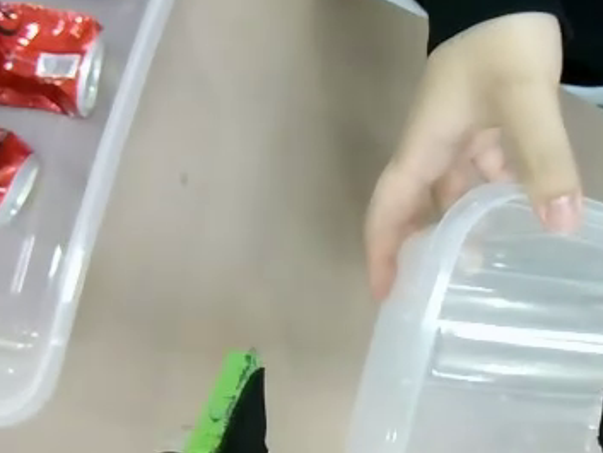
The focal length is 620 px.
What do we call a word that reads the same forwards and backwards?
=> A word that reads the same both ways is called a palindrome.
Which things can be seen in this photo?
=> There are two clear plastic containers, red cans, a person's hand with a dark sleeve, and a green and black gripper tip on a brownish surface.
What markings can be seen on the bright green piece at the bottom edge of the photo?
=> It has dark scuffs and smudges on it.
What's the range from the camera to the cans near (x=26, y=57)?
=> 34.6 cm
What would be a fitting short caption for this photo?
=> Hand holding a clear plastic bin
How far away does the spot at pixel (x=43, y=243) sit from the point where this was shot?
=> 36.9 cm
